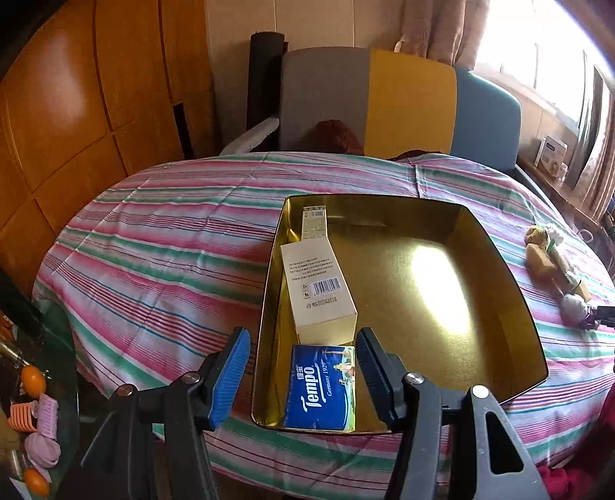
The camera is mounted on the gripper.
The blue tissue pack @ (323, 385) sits six inches from the camera.
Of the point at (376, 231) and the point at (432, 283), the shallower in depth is the point at (432, 283).
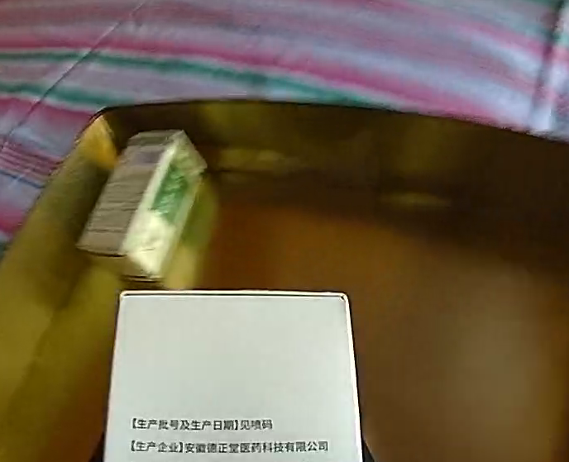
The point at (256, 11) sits fifteen inches from the camera.
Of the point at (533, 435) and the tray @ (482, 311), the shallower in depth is the point at (533, 435).
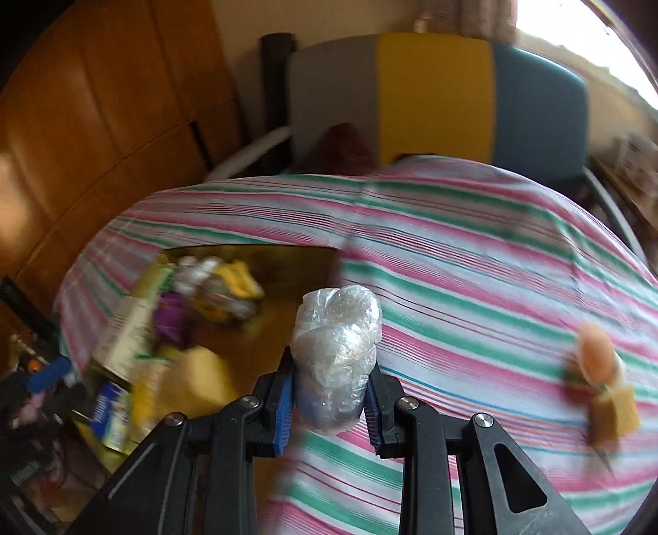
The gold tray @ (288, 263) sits eleven inches from the camera.
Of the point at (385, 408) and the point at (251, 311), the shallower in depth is the point at (385, 408).
